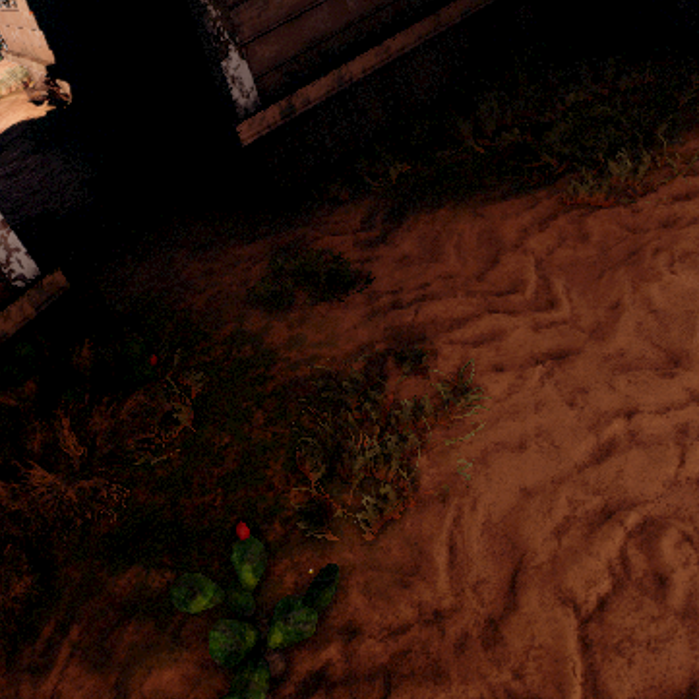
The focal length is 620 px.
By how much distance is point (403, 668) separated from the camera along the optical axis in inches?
81.4

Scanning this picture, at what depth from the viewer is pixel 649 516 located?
2.37 metres

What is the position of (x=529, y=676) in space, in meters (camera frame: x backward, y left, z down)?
(-2.00, -0.55, 1.04)

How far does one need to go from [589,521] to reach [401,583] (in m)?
0.71

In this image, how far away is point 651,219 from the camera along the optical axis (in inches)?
141

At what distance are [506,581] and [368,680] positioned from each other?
593mm

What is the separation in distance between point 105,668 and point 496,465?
1736 millimetres

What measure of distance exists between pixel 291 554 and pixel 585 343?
1.62m

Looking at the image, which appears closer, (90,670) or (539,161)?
(90,670)

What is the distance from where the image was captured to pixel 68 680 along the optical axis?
2201mm

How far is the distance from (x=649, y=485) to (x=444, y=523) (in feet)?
2.42

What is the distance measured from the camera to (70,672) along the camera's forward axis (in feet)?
7.28

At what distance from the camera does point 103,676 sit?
218 centimetres

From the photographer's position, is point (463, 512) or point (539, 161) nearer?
point (463, 512)

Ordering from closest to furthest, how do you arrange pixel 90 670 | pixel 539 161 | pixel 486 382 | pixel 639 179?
pixel 90 670 → pixel 486 382 → pixel 639 179 → pixel 539 161

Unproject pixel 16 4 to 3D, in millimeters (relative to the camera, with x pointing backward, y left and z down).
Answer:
(-7420, 4167, -4284)

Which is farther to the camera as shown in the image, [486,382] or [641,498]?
[486,382]

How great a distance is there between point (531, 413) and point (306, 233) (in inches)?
86.0

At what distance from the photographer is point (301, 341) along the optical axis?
3.46 metres

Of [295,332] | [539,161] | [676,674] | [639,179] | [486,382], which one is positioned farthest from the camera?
[539,161]

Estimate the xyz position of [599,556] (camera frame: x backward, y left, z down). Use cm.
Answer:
(-224, -83, 72)

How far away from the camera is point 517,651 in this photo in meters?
2.06

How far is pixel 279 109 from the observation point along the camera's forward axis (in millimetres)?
4171
